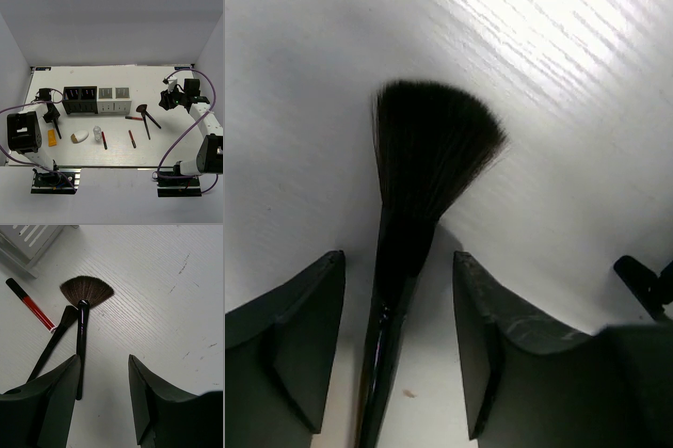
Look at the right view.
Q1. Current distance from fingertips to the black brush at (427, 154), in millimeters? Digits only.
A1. 40

